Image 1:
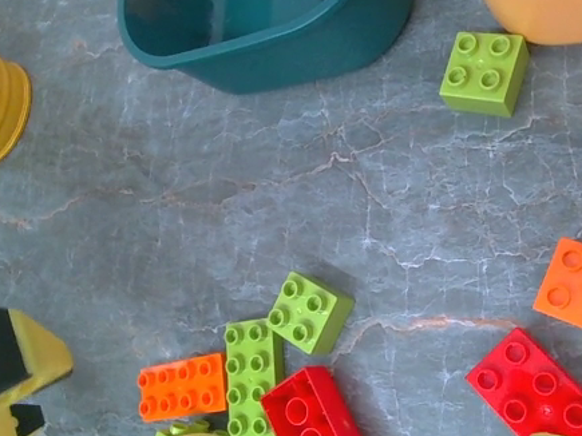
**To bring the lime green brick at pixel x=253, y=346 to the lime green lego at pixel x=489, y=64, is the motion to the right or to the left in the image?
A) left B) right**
B)

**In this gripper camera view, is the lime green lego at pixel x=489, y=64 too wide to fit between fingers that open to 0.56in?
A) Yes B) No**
A)

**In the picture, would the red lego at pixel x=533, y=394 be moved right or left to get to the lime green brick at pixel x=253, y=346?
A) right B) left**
B)

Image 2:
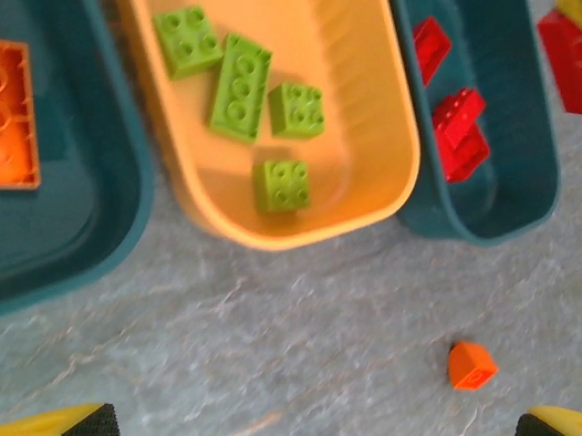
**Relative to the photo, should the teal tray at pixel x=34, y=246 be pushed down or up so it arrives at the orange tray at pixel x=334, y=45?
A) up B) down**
A)

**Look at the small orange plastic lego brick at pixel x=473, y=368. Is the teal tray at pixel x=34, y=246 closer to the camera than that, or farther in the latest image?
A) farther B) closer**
B)

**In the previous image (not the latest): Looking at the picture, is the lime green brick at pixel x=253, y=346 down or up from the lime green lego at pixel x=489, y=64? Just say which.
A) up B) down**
B)

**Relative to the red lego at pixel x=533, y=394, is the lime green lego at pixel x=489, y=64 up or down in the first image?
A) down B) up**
B)

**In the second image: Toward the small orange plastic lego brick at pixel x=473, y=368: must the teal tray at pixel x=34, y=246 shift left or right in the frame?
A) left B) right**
B)

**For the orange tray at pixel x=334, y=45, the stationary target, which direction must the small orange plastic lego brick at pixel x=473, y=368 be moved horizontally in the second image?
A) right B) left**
B)

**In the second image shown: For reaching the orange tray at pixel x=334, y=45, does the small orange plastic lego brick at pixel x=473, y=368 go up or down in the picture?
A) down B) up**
B)

